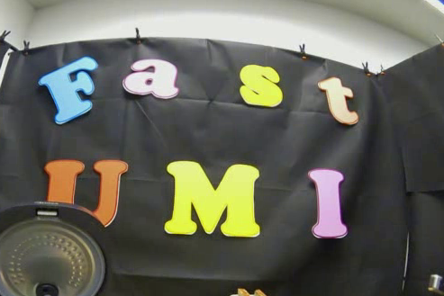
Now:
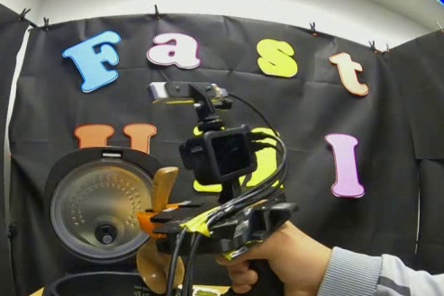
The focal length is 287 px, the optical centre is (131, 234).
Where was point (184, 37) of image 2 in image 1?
[163, 63]
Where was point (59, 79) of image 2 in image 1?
[35, 109]
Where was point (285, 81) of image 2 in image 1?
[268, 111]
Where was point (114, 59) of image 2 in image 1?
[90, 88]
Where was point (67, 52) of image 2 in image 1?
[43, 80]
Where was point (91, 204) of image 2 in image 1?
[30, 262]
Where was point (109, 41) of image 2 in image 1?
[86, 68]
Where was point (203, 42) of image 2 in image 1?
[183, 69]
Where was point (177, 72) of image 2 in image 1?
[154, 102]
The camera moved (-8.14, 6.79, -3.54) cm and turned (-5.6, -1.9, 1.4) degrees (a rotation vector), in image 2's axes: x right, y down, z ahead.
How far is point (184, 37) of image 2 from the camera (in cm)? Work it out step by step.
Same point in image 1: (163, 63)
Lens distortion: too large to triangulate
Depth by eye ≈ 95.1 cm
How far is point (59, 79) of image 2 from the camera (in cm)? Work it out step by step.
Same point in image 1: (35, 109)
Lens distortion: too large to triangulate
Depth by eye ≈ 104.4 cm
